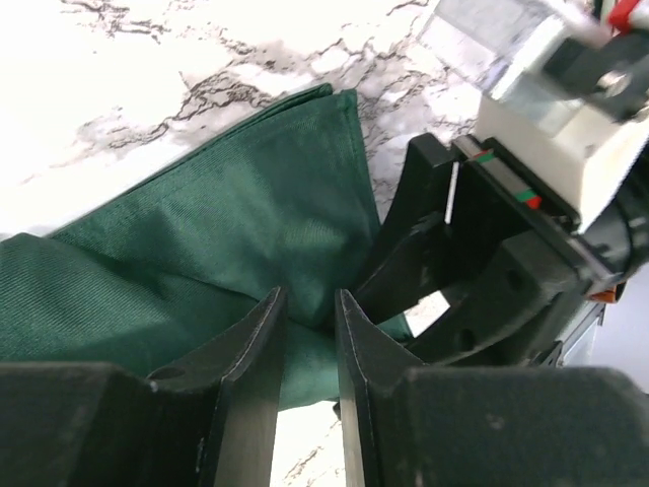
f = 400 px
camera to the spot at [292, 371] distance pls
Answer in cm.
I'd say 18.4 cm.
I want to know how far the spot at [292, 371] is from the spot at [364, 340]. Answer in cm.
Looks like 9.8 cm.
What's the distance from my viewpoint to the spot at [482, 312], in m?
The camera is 0.138 m from the spot at [482, 312].
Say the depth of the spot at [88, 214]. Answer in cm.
It's roughly 13.1 cm from the lens.
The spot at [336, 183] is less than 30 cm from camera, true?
yes
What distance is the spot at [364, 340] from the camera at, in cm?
Depth: 9.6 cm.
